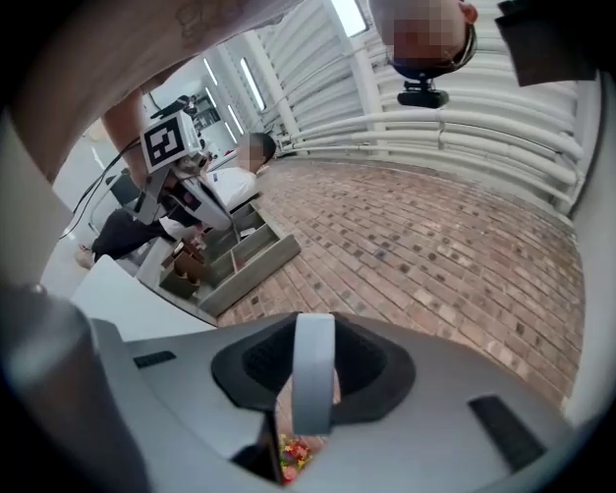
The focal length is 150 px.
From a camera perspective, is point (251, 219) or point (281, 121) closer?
point (251, 219)

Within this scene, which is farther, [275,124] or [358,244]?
[275,124]

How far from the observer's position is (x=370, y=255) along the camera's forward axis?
2.094ft

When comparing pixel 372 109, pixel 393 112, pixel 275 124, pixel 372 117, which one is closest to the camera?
pixel 393 112

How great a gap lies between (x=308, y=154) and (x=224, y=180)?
224.4 cm

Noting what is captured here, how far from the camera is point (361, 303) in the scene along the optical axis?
0.517 meters

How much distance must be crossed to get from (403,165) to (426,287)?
3.942ft

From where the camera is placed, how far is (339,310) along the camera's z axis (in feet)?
1.739

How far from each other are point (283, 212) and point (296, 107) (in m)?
2.569

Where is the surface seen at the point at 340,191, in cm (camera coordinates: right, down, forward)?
(25.9, -43.9, 113.4)

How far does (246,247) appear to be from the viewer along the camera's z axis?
0.918 m

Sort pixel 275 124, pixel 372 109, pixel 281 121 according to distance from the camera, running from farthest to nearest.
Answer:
pixel 275 124 > pixel 281 121 > pixel 372 109

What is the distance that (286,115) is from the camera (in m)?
2.395

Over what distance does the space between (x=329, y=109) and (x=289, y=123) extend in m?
1.159

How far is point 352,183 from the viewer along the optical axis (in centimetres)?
117.8

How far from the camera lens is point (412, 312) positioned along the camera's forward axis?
0.419 meters

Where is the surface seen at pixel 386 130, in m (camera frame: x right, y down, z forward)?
(0.906, -1.359, 1.325)

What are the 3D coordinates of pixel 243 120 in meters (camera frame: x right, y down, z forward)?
(-2.619, -4.956, 4.543)

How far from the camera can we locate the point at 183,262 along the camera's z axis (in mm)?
554

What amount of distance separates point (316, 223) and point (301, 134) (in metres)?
1.966

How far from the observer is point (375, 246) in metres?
0.665

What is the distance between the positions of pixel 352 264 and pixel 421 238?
0.357 m

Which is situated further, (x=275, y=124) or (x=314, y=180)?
(x=275, y=124)
